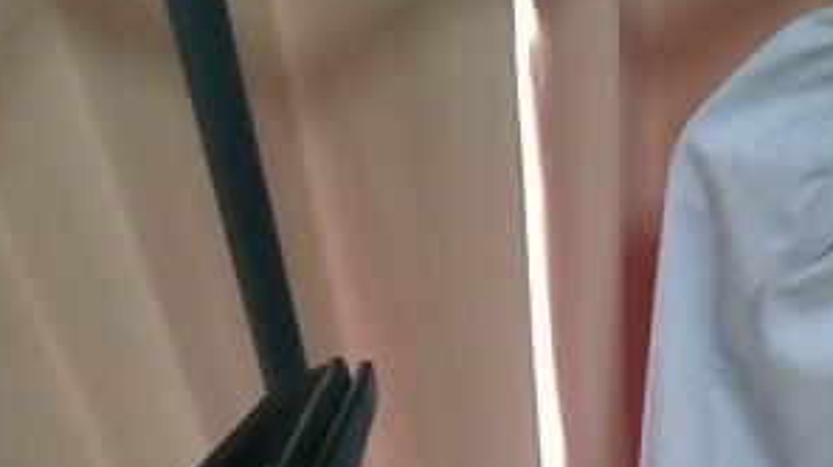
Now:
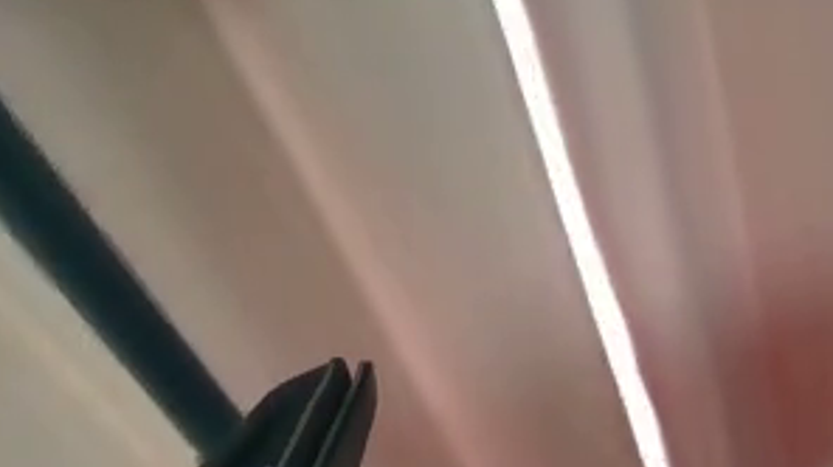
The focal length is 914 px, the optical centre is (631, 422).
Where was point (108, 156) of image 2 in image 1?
[207, 221]
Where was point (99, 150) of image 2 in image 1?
[202, 215]
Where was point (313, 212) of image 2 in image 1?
[336, 301]
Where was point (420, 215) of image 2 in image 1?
[424, 318]
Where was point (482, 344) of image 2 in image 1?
[443, 436]
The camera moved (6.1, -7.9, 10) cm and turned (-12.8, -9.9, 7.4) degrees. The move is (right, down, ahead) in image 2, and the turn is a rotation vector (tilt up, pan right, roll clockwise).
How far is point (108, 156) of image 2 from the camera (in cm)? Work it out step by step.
In image 1: (207, 221)
Lens distortion: small
Without the rotation = (207, 221) rotated by (12.8, 9.9, -7.4) degrees = (330, 62)
Parallax in x = 330 - 108 = 222 px
Pixels from centre = 330 - 631 = -301 px
Depth = (focal length · move right - pixels from centre · move ahead) / parallax = (914 · 6.1 - (-301) · 10) / 222 = (5575.4 - (-3010)) / 222 = 8585.4 / 222 = 38.7 cm
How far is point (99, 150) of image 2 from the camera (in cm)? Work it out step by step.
In image 1: (202, 215)
Lens distortion: small
Without the rotation = (202, 215) rotated by (12.8, 9.9, -7.4) degrees = (324, 57)
Parallax in x = 324 - 99 = 225 px
Pixels from centre = 324 - 631 = -307 px
Depth = (focal length · move right - pixels from centre · move ahead) / parallax = (914 · 6.1 - (-307) · 10) / 225 = (5575.4 - (-3070)) / 225 = 8645.4 / 225 = 38.4 cm
